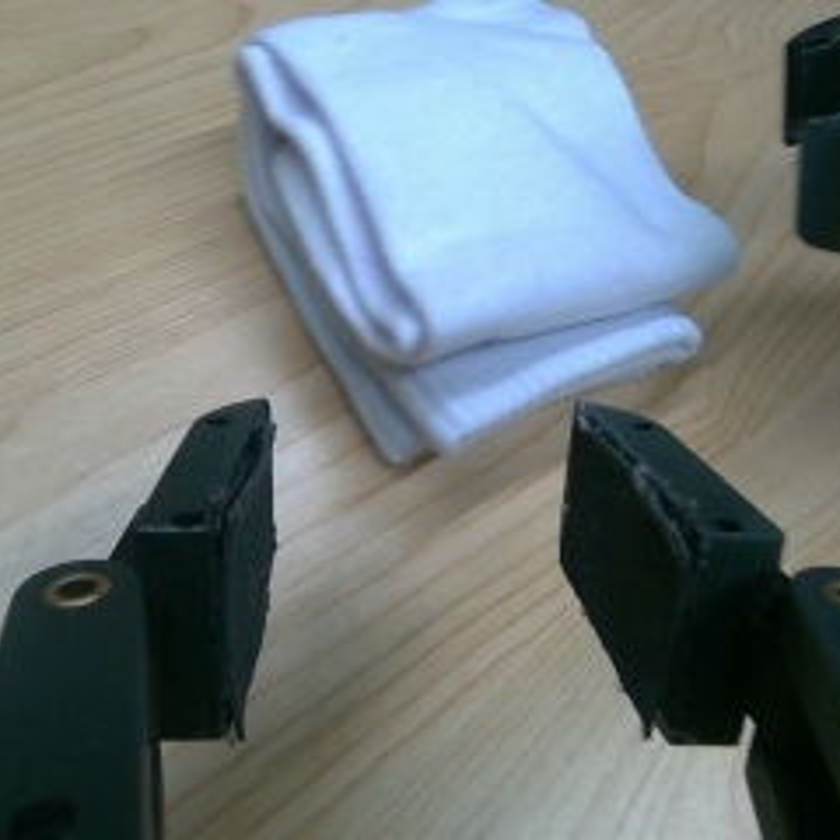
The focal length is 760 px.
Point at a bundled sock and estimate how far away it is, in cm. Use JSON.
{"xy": [488, 236], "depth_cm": 13.8}
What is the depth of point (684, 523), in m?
0.07
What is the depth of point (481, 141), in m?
0.15
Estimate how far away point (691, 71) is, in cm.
25.8
